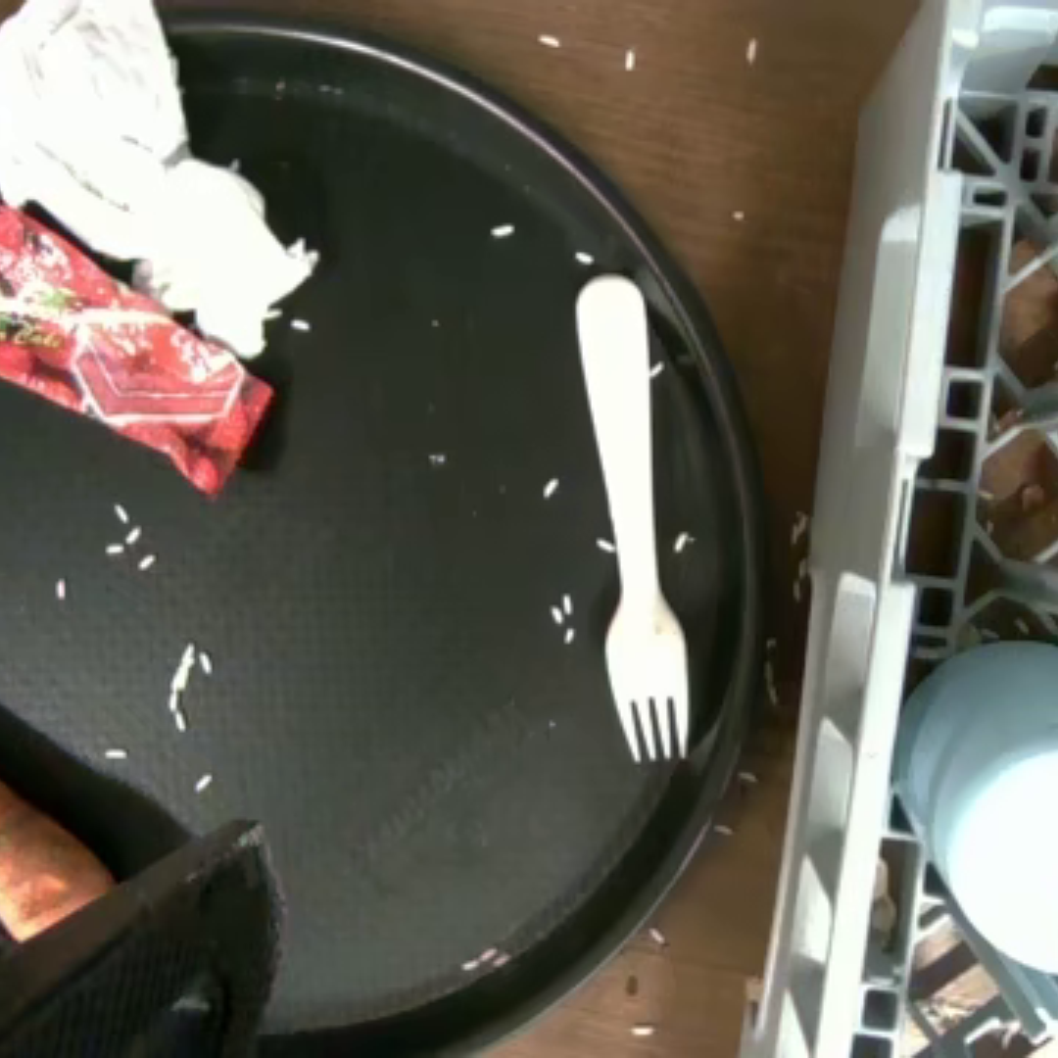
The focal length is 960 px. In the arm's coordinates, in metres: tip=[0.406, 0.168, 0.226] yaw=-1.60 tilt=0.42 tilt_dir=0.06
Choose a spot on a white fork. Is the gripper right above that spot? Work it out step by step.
White fork: pixel (648, 662)
Going straight down, the gripper lands at: (692, 622)
Offset right in the picture ≈ -0.014 m
Offset up in the picture ≈ -0.012 m
Picture right, in the arm's axes = (cos(yaw), sin(yaw)) = (cos(-1.60), sin(-1.60)) = (-0.029, -1.000)
Picture up, in the arm's axes = (-sin(yaw), cos(yaw)) = (1.000, -0.029)
Move = offset right * picture right + offset up * picture up = -0.014 * (-0.029, -1.000) + (-0.012) * (1.000, -0.029) = (-0.012, 0.014) m
New position = tip + move = (0.406, 0.168) + (-0.012, 0.014) = (0.394, 0.182) m
Length of the move = sqrt((-0.012)^2 + 0.014^2) = 0.018 m
Lined up (within 0.02 m)? 0.018 < 0.02, so yes
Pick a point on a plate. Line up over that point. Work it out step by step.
Plate: pixel (398, 709)
Going straight down, the gripper lands at: (692, 622)
Offset right in the picture ≈ -0.101 m
Offset up in the picture ≈ -0.032 m
Picture right, in the arm's axes = (cos(yaw), sin(yaw)) = (cos(-1.60), sin(-1.60)) = (-0.029, -1.000)
Picture up, in the arm's axes = (-sin(yaw), cos(yaw)) = (1.000, -0.029)
Move = offset right * picture right + offset up * picture up = -0.101 * (-0.029, -1.000) + (-0.032) * (1.000, -0.029) = (-0.029, 0.102) m
New position = tip + move = (0.406, 0.168) + (-0.029, 0.102) = (0.377, 0.270) m
Length of the move = sqrt((-0.029)^2 + 0.102^2) = 0.106 m
Already lined up (within 0.02 m)? 0.106 >= 0.02, so no
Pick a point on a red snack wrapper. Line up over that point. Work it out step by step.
Red snack wrapper: pixel (7, 298)
Going straight down, the gripper lands at: (692, 622)
Offset right in the picture ≈ -0.232 m
Offset up in the picture ≈ 0.108 m
Picture right, in the arm's axes = (cos(yaw), sin(yaw)) = (cos(-1.60), sin(-1.60)) = (-0.029, -1.000)
Picture up, in the arm's axes = (-sin(yaw), cos(yaw)) = (1.000, -0.029)
Move = offset right * picture right + offset up * picture up = -0.232 * (-0.029, -1.000) + 0.108 * (1.000, -0.029) = (0.115, 0.229) m
New position = tip + move = (0.406, 0.168) + (0.115, 0.229) = (0.521, 0.397) m
Length of the move = sqrt(0.115^2 + 0.229^2) = 0.256 m
Already lined up (within 0.02 m)? 0.256 >= 0.02, so no
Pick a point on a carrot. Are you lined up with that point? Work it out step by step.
Carrot: pixel (39, 877)
Going straight down, the gripper lands at: (692, 622)
Offset right in the picture ≈ -0.213 m
Offset up in the picture ≈ -0.083 m
Picture right, in the arm's axes = (cos(yaw), sin(yaw)) = (cos(-1.60), sin(-1.60)) = (-0.029, -1.000)
Picture up, in the arm's axes = (-sin(yaw), cos(yaw)) = (1.000, -0.029)
Move = offset right * picture right + offset up * picture up = -0.213 * (-0.029, -1.000) + (-0.083) * (1.000, -0.029) = (-0.077, 0.215) m
New position = tip + move = (0.406, 0.168) + (-0.077, 0.215) = (0.329, 0.383) m
Length of the move = sqrt((-0.077)^2 + 0.215^2) = 0.228 m
Lined up (within 0.02 m)? 0.228 >= 0.02, so no
